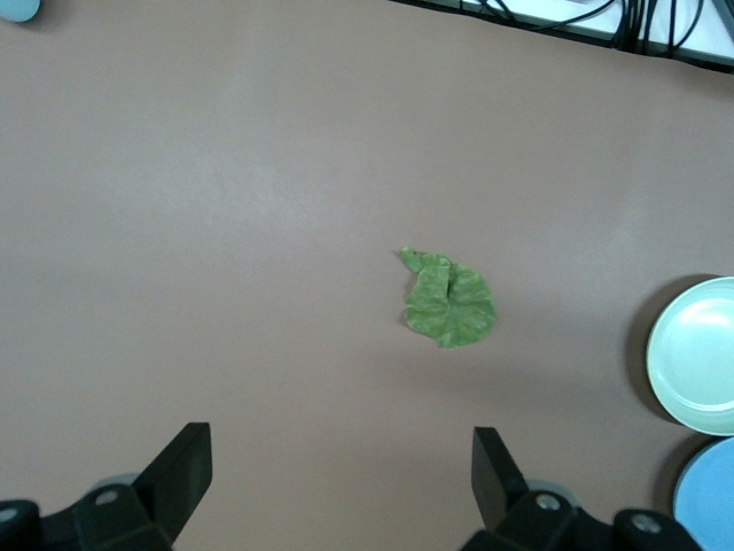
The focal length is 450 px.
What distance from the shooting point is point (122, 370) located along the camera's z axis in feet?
1.907

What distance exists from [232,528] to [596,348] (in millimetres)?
538

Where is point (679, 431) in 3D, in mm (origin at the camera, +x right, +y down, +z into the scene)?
(403, 196, 575)

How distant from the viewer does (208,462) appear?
14.8 centimetres

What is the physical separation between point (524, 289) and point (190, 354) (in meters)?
0.439

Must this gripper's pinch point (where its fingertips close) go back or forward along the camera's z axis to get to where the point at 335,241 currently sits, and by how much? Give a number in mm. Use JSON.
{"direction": "forward", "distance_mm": 402}

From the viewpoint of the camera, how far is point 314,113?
0.556m

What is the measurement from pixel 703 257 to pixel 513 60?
34.7 cm

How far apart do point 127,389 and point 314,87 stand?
1.510 feet

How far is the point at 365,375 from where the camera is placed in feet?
1.892

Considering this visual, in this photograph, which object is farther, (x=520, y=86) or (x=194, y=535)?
(x=194, y=535)

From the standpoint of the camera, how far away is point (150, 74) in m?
0.556

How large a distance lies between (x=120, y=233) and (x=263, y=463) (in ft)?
1.155

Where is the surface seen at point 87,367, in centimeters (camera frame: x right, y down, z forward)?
(-37.3, 11.5, 58.2)

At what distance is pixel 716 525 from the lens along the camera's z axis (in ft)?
1.885

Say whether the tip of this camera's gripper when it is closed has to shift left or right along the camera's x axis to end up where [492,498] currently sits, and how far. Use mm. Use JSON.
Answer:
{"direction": "right", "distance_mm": 44}

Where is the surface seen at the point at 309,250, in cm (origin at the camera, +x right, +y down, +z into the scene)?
(-7.8, -3.8, 56.7)

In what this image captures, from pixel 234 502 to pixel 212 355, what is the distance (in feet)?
0.660

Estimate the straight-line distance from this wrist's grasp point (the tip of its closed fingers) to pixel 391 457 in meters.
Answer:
0.454

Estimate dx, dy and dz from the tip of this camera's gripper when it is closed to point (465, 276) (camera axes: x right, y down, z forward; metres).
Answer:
(0.129, -0.068, 0.394)

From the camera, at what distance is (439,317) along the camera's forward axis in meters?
0.558

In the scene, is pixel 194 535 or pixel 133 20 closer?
pixel 133 20

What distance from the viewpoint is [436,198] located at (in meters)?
0.561

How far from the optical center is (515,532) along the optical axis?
9.3 cm
